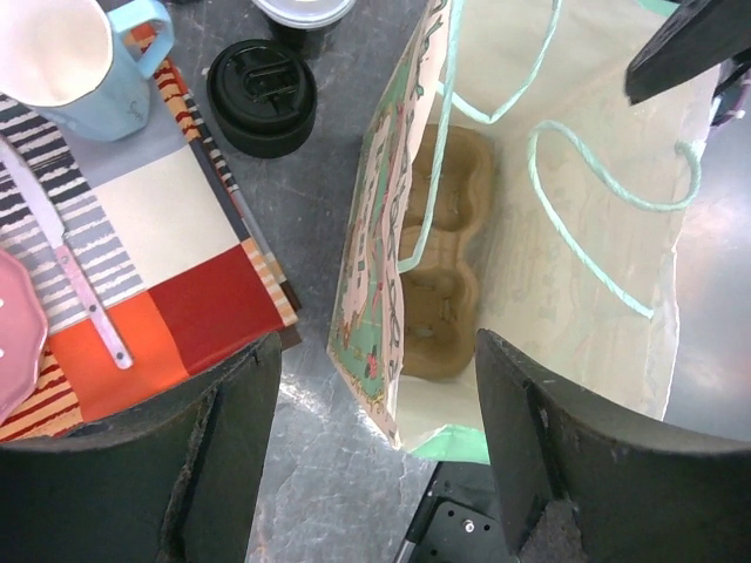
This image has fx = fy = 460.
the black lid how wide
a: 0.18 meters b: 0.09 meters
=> b
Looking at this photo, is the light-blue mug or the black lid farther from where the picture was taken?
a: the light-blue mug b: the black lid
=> b
